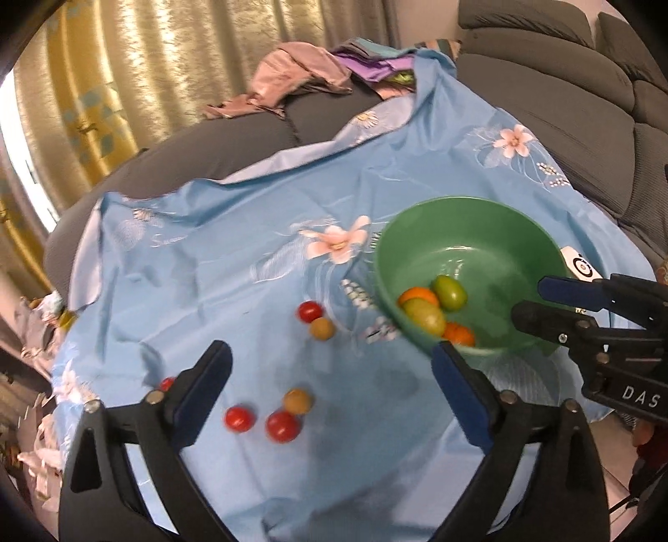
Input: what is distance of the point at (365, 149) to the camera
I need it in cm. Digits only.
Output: 56.6
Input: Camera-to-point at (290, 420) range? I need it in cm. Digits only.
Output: 19.7
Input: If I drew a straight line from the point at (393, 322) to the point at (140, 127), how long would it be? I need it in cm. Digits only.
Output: 102.8
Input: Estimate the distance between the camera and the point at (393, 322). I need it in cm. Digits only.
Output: 23.3
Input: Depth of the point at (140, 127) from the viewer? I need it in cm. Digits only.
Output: 61.3
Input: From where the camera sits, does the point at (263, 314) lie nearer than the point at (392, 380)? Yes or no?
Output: no
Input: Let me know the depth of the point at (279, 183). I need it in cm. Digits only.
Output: 55.2
